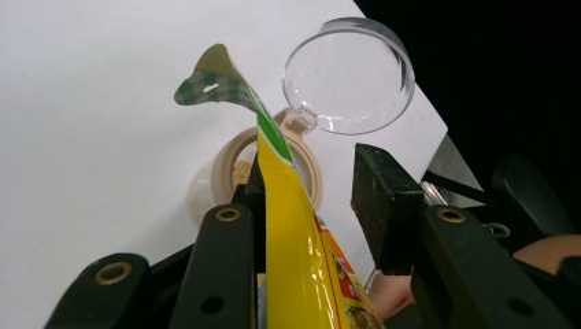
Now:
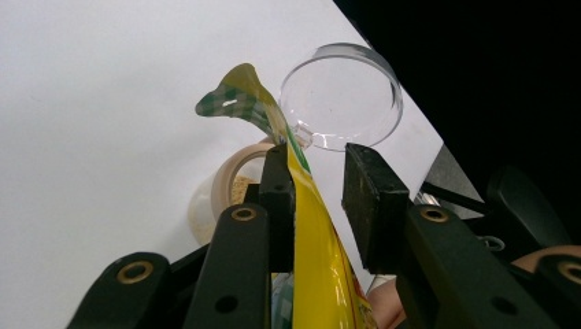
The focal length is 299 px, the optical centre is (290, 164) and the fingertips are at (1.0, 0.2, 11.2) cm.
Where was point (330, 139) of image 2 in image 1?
[337, 121]
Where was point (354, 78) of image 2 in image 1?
[362, 56]
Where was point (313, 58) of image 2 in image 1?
[319, 33]
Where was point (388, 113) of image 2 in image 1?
[398, 94]
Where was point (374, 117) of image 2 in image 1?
[383, 98]
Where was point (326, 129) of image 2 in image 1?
[332, 111]
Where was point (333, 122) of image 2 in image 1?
[340, 104]
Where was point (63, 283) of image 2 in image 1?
[59, 267]
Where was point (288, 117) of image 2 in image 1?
[291, 97]
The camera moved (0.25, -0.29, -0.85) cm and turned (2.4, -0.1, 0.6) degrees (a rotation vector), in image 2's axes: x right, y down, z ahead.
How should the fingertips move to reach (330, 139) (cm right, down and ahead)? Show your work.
In image 1: (337, 121)
Lens distortion: small
Without the rotation = (337, 121) rotated by (-2.4, 0.1, -0.6) degrees = (337, 133)
Shift in x = 337 − 330 = 7 px, too small to triangulate
Depth ≈ 22.1 cm
Right of the camera = (x − centre x) × depth ÷ focal length = (330 − 290) × 22.1 ÷ 299 = 3.0 cm
Down from the camera = (y − centre y) × depth ÷ focal length = (139 − 164) × 22.1 ÷ 299 = -1.8 cm
From the fingertips = (right, down, depth) − fingertips = (3.0, -1.8, 22.1) − (1.0, 0.2, 11.2) = (2.0, -2.0, 10.9) cm
Is that point where the fingertips would close? no
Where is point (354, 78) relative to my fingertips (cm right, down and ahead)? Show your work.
In image 1: (362, 56)
Lens distortion: small
Without the rotation = (362, 56) rotated by (-2.4, 0.1, -0.6) degrees = (360, 69)
Shift in y = 69 − 78 = -9 px, too small to triangulate
Depth ≈ 18.3 cm
Right of the camera = (x − centre x) × depth ÷ focal length = (354 − 290) × 18.3 ÷ 299 = 3.9 cm
Down from the camera = (y − centre y) × depth ÷ focal length = (78 − 164) × 18.3 ÷ 299 = -5.3 cm
From the fingertips = (right, down, depth) − fingertips = (3.9, -5.3, 18.3) − (1.0, 0.2, 11.2) = (2.9, -5.5, 7.1) cm
Is that point where the fingertips would close? no
